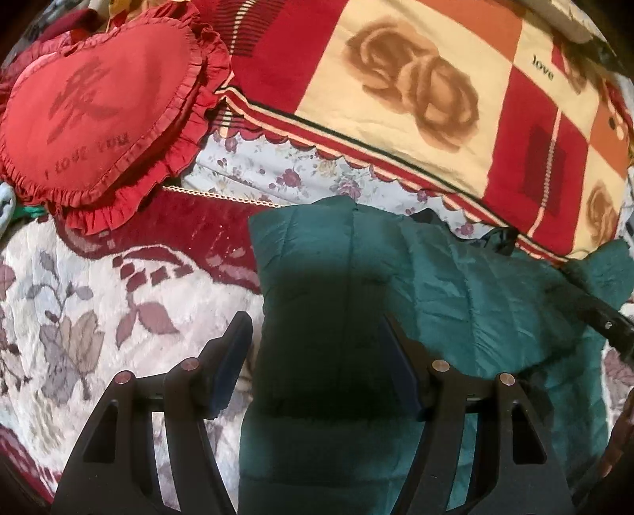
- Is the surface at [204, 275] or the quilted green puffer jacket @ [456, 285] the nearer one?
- Looks like the quilted green puffer jacket @ [456, 285].
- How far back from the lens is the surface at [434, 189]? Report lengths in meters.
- I'd estimate 0.283 m.
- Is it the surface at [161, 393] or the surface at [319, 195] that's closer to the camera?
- Going with the surface at [161, 393].
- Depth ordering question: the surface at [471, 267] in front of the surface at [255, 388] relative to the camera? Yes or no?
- No
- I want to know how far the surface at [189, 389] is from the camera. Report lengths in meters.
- Estimated at 0.063 m.
